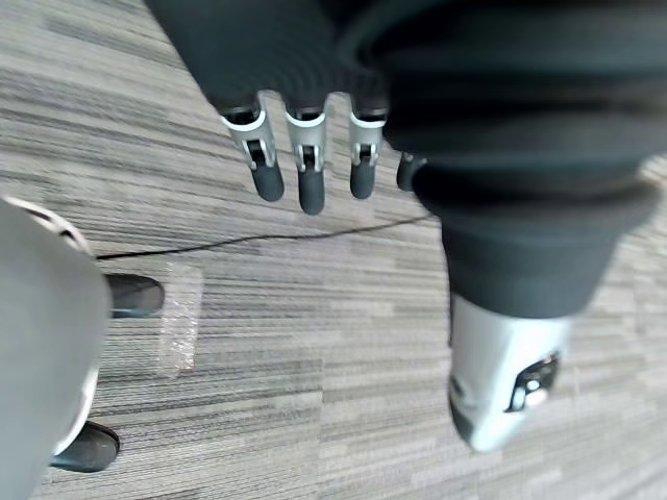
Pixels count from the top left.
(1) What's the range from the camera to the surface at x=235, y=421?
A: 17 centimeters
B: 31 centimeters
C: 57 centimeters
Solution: C
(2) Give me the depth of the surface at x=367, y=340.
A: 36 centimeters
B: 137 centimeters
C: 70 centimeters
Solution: C
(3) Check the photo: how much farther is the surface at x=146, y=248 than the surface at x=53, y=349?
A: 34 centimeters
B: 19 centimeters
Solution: A
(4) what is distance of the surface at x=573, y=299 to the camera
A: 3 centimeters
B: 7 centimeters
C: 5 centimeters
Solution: B
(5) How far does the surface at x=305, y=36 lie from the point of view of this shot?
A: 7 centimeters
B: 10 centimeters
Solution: A
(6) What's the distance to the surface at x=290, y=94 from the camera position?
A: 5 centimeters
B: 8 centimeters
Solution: B
